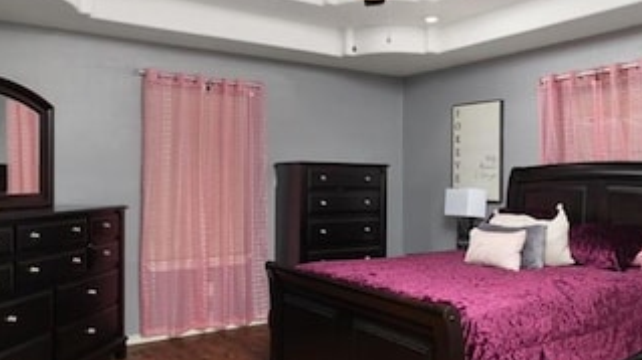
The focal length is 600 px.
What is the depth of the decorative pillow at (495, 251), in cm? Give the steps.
Edge pixels: (468, 241), (522, 251)
True size ≈ 34.0 cm
Apparent size = √((522 − 468)² + (251 − 241)²) = 55 px
Distance from the camera = focal length × true size ÷ apparent size = 600 × 34.0 ÷ 55 = 370.9 cm
